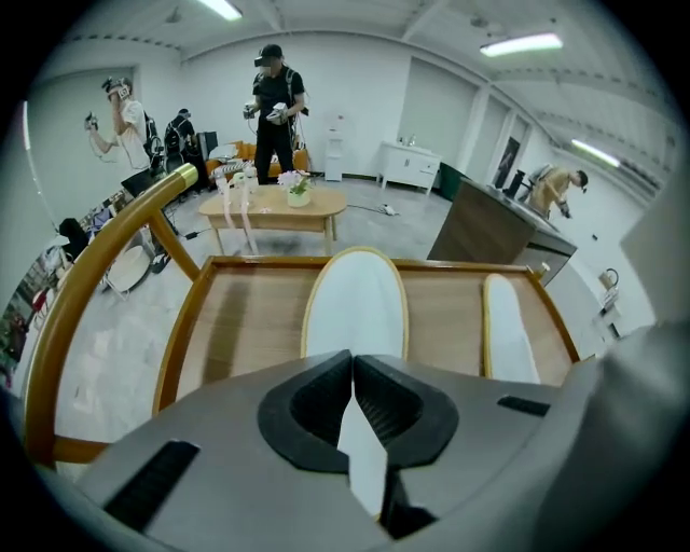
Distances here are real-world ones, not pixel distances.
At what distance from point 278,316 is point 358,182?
10.169ft

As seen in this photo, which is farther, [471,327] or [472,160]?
[472,160]

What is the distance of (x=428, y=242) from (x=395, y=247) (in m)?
0.461

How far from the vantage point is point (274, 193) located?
0.947 metres

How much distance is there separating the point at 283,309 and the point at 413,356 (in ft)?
0.514

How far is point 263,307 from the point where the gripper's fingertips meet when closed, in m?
0.129

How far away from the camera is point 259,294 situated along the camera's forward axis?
18.7 centimetres

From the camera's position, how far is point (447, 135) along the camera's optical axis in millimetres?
2382

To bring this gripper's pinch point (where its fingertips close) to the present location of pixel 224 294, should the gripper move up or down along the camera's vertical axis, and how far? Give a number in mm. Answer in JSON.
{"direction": "up", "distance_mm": 25}

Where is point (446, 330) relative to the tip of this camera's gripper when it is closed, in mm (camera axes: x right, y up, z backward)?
(116, -20, -73)

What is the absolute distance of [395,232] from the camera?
5.485 ft

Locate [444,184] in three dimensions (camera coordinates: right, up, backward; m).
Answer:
(1.864, 1.734, -2.701)

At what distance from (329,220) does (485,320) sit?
85.1 centimetres

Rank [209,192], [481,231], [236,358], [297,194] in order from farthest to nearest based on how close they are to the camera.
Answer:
1. [209,192]
2. [297,194]
3. [481,231]
4. [236,358]

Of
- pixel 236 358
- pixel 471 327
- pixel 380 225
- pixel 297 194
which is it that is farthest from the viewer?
pixel 380 225

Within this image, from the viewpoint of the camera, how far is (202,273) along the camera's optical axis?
0.178 m

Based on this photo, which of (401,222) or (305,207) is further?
(401,222)

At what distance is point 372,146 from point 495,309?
10.855 ft

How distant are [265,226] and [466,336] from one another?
980 millimetres

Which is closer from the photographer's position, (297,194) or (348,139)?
(297,194)

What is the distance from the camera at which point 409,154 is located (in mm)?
2285

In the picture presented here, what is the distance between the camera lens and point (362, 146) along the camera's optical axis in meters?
2.489

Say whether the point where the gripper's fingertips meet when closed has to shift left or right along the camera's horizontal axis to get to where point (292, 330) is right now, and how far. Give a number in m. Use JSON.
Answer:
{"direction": "left", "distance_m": 0.070}

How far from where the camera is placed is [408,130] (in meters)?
2.362

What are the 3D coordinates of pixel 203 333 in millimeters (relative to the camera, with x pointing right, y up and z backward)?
(-169, -70, -144)

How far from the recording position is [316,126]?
220.2 cm

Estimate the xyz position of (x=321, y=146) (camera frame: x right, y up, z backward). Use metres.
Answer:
(-0.496, 2.275, -2.458)
